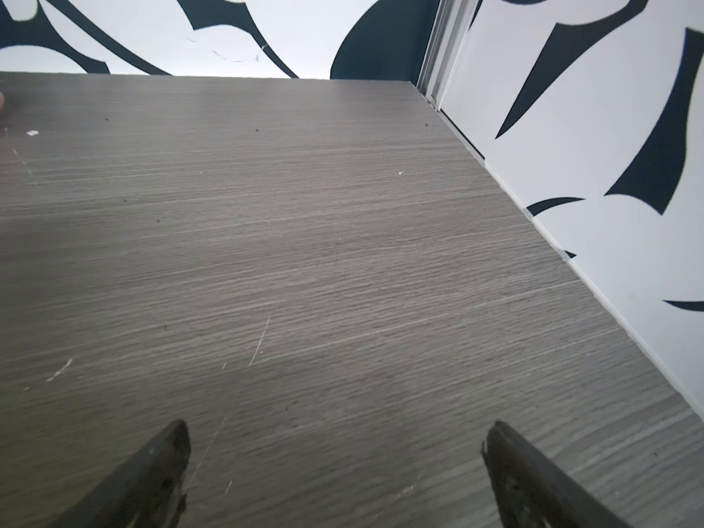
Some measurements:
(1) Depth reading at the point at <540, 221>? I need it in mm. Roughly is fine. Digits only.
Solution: 328
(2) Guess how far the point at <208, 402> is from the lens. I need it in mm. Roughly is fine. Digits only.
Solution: 140
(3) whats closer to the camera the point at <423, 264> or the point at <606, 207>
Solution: point at <423, 264>
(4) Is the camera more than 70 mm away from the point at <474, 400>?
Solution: yes
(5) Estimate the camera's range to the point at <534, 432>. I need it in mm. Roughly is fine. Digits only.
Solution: 154
